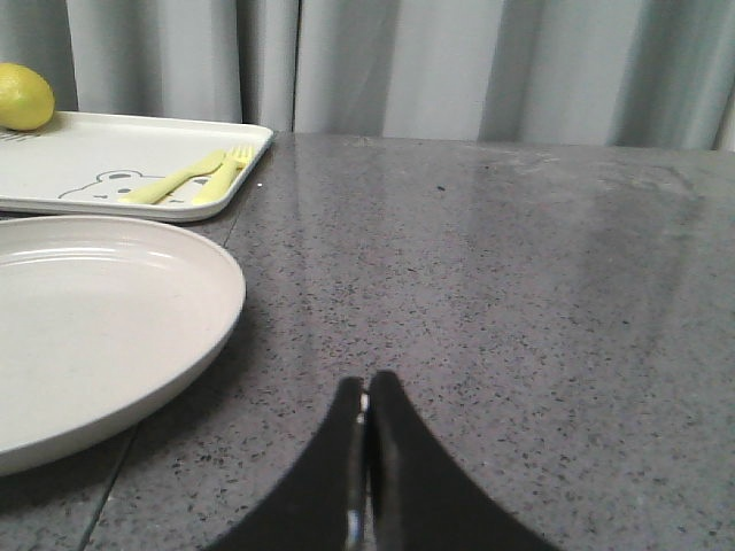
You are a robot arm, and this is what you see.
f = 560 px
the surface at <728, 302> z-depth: 35 centimetres
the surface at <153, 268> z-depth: 32 centimetres
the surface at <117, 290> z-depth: 31 centimetres
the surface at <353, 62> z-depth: 68 centimetres
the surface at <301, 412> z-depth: 23 centimetres
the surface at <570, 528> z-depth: 19 centimetres
